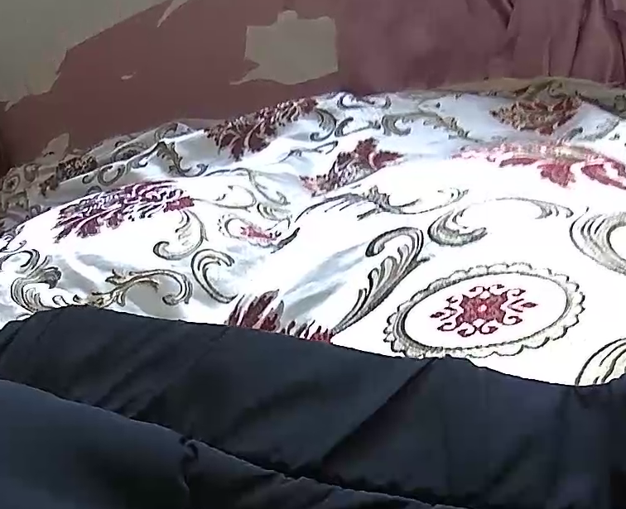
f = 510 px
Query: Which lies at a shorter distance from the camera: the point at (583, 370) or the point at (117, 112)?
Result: The point at (583, 370).
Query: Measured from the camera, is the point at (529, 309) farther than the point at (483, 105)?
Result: Nope.
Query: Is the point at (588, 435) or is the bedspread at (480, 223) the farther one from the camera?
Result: The bedspread at (480, 223).
